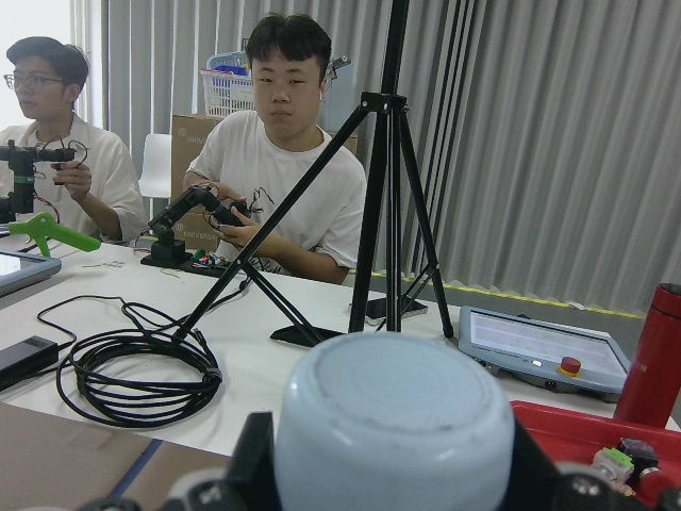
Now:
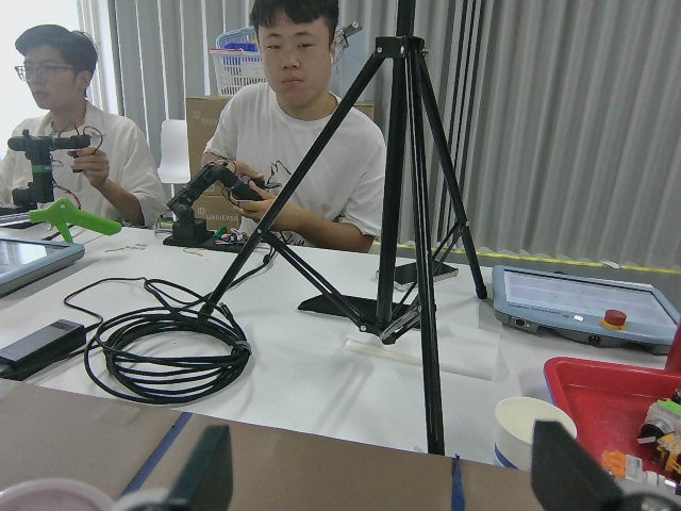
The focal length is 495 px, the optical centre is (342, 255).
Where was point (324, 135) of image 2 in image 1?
[308, 175]
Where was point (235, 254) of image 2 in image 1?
[212, 280]
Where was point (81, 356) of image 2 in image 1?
[52, 374]
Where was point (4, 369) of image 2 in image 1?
out of view
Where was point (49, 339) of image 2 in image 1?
[22, 355]
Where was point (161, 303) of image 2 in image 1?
[135, 325]
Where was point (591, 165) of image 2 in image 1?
[562, 209]
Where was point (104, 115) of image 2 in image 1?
[90, 129]
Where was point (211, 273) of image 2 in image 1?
[186, 296]
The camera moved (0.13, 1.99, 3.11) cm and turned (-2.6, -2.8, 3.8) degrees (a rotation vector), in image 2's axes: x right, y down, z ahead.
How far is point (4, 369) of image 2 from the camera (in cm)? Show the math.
Match in image 1: out of view, so can't triangulate
Depth by eye ≈ 60.3 cm
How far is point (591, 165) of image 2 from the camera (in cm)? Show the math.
Match in image 1: (562, 209)
Lens distortion: small
Without the rotation = (562, 209) rotated by (2.6, 2.8, -3.8) degrees = (589, 169)
Shift in y = 169 - 165 = 4 px, too small to triangulate
Depth by eye ≈ 305.5 cm
